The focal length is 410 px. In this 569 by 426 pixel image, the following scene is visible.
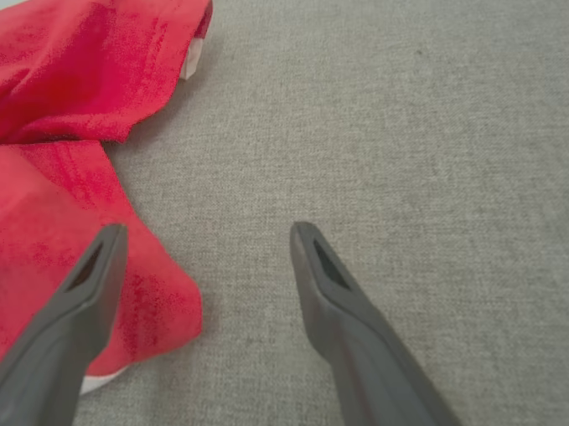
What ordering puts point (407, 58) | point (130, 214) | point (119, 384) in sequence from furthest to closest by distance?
point (407, 58) > point (130, 214) > point (119, 384)

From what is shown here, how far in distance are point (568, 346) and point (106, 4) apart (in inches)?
7.58

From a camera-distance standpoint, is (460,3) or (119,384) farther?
(460,3)

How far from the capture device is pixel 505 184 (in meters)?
0.132

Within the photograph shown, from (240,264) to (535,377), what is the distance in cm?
7.5

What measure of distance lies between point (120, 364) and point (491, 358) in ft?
0.297

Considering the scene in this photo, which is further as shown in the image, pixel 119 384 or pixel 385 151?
pixel 385 151

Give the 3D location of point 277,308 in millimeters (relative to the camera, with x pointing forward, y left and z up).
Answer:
(114, 2, -26)

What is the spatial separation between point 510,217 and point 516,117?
42 millimetres

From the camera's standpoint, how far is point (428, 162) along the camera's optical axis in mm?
139

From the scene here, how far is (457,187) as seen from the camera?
133mm

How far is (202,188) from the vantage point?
0.455 feet

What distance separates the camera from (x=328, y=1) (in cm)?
21.3

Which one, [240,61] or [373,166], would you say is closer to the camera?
[373,166]

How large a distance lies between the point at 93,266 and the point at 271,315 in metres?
0.050

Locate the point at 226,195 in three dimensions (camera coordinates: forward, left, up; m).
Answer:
(0.136, 0.019, 0.006)

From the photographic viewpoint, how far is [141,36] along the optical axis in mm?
165

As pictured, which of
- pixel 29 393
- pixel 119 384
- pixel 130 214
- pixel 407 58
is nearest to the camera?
pixel 29 393

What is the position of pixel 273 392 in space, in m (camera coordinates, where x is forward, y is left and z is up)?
(0.103, 0.003, -0.043)

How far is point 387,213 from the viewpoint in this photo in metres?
0.130

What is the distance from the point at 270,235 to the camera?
0.127m

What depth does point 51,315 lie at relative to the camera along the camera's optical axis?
0.070 m

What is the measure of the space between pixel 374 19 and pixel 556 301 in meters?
0.141
